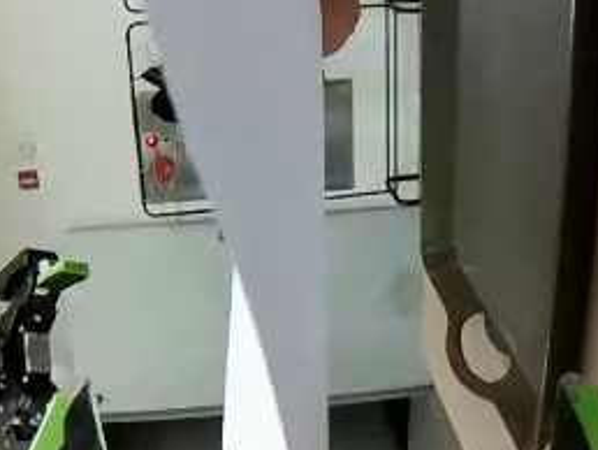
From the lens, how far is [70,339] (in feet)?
16.213

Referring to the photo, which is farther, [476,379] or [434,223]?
[434,223]

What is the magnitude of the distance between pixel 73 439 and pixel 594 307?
0.377m

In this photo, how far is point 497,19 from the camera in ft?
1.805

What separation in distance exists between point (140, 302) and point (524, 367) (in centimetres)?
447.8

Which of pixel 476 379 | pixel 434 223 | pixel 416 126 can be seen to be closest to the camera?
pixel 476 379

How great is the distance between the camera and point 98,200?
15.047ft

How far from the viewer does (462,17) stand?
626 mm

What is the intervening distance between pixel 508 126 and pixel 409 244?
4.315 metres

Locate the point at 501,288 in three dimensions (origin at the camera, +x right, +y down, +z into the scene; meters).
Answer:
(0.149, 0.048, 0.605)

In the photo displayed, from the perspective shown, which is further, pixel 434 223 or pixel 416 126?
pixel 416 126

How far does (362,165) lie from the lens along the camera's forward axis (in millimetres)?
4703

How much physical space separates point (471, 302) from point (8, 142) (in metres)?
4.128

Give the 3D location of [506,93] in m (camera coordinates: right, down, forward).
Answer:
(0.141, -0.088, 0.552)

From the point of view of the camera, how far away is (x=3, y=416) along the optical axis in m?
0.599

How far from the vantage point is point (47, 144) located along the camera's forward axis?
4.406 metres

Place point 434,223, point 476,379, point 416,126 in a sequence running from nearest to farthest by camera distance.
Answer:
point 476,379 → point 434,223 → point 416,126

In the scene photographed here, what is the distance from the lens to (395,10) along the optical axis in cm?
426.0

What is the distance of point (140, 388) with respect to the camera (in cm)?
513.8

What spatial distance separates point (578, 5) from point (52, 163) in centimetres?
435.3

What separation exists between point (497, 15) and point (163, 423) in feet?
16.941

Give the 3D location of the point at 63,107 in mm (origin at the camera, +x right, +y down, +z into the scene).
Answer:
(-1255, -608, 4311)
